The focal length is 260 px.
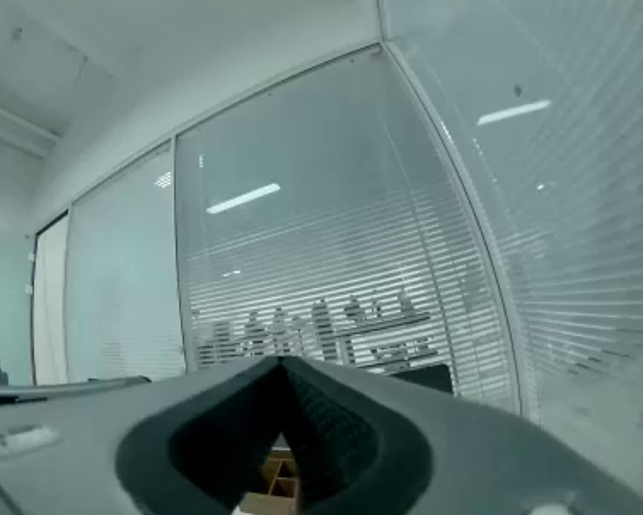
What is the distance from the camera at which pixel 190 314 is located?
104.2cm

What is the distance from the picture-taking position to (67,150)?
162.3 centimetres

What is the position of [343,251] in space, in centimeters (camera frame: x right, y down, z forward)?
(8.0, -2.1, 93.2)

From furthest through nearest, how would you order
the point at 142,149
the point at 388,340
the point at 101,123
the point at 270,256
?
the point at 101,123, the point at 142,149, the point at 270,256, the point at 388,340

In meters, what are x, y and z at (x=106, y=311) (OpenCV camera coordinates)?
(-1.213, 0.350, 1.176)

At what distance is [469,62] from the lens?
50.2 cm

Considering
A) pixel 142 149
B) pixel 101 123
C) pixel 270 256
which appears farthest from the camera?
pixel 101 123

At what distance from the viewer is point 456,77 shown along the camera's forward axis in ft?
1.974

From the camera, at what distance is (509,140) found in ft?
1.678

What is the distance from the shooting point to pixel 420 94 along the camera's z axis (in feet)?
2.951

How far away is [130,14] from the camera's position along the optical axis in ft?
3.733

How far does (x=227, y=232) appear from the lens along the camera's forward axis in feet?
3.450

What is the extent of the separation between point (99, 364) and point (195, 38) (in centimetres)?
233.1

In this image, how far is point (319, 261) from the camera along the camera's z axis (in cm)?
94.6

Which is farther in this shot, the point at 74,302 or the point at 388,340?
the point at 74,302

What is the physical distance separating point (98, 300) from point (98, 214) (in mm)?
597

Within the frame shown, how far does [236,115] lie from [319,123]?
1.536ft

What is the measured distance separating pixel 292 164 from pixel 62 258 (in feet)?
6.572

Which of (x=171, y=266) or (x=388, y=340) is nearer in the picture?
(x=388, y=340)

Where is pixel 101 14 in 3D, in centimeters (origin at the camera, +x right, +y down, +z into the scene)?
(-166.6, -187.8, 101.3)

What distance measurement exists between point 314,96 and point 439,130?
1.873ft

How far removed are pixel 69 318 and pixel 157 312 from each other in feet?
3.188

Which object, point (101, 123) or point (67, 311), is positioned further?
point (101, 123)
